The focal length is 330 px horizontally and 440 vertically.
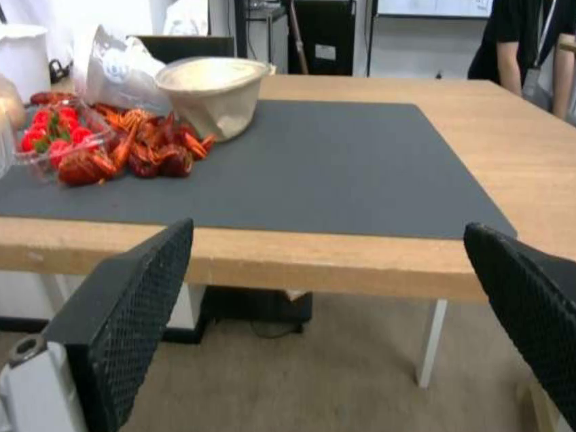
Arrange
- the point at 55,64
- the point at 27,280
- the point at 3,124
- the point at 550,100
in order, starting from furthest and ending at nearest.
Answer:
1. the point at 550,100
2. the point at 27,280
3. the point at 55,64
4. the point at 3,124

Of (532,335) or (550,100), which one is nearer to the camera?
(532,335)

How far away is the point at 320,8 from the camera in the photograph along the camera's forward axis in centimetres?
257.4

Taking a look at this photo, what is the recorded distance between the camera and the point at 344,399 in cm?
103.5

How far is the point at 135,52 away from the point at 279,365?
880 mm

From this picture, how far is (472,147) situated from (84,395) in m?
0.450

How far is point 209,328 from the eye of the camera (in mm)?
1263

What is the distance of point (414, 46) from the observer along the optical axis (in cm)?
268.3

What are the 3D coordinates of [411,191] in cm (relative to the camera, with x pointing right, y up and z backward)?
(12.3, 1.8, -32.3)

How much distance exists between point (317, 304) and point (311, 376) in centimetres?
28.9

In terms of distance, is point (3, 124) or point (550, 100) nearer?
point (3, 124)

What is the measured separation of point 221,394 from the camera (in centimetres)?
105.3

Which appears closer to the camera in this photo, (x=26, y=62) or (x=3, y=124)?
(x=3, y=124)

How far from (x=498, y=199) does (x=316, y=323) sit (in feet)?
3.386

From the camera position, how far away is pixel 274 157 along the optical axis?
1.342 feet

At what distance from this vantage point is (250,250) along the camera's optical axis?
10.26 inches

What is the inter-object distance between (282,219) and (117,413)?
0.225 m

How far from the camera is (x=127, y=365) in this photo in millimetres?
77

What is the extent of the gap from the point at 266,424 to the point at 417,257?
2.856 feet

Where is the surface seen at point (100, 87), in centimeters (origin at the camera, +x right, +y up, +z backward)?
(-26.3, 13.6, -47.0)

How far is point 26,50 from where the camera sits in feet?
1.882

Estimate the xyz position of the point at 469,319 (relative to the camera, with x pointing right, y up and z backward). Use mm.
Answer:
(719, -308, -1273)

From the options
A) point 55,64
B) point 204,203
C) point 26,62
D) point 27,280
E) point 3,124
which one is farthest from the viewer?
point 27,280
